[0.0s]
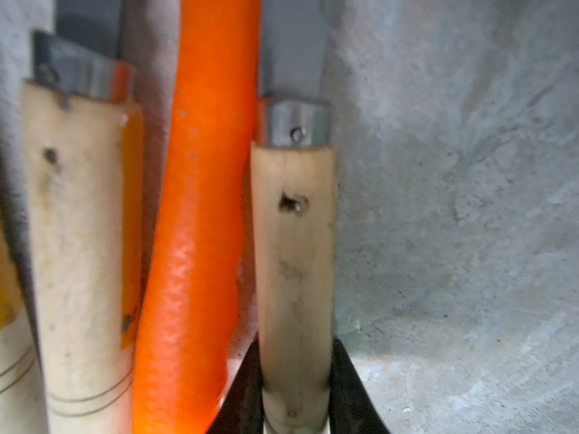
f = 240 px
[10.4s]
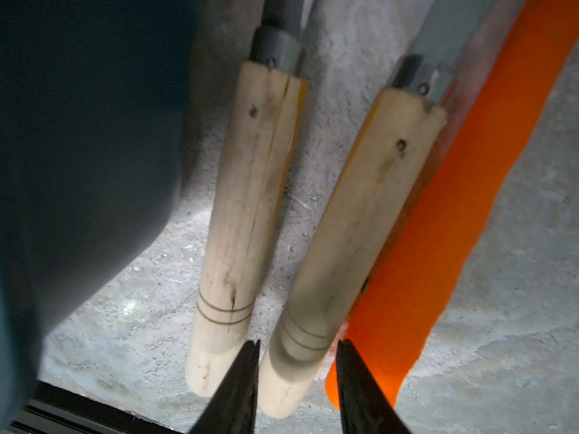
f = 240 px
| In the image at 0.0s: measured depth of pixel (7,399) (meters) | 0.076 |
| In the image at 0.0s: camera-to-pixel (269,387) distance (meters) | 0.068 |
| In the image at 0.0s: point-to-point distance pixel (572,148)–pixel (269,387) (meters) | 0.107 |
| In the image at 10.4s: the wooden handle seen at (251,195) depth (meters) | 0.076 |
